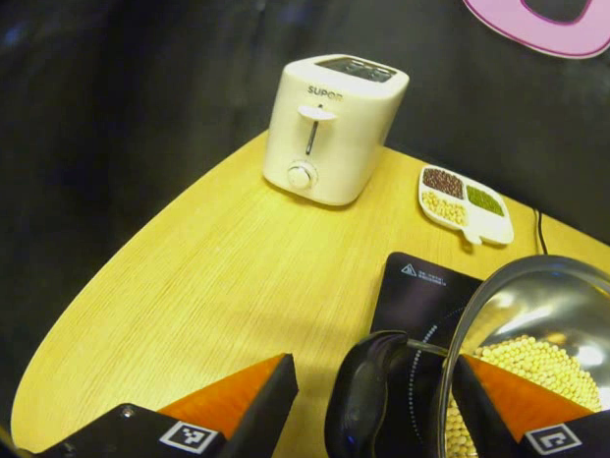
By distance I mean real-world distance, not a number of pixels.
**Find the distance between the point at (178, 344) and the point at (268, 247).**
14.0 centimetres.

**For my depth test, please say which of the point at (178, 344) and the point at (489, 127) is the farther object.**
The point at (489, 127).

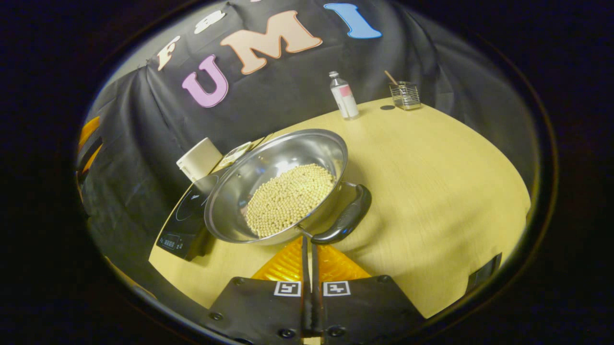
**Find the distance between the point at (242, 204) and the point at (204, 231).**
10.3 centimetres.

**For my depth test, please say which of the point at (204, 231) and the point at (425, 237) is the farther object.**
The point at (204, 231).

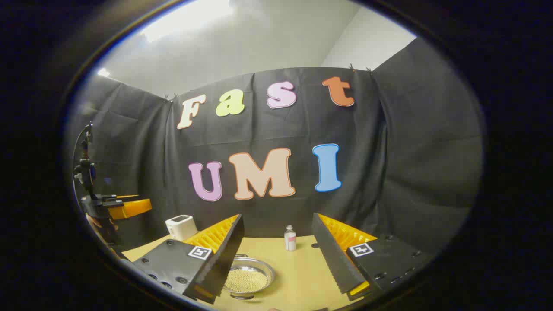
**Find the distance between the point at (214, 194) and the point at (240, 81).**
91.2 centimetres.

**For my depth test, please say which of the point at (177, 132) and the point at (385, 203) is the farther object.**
The point at (177, 132).

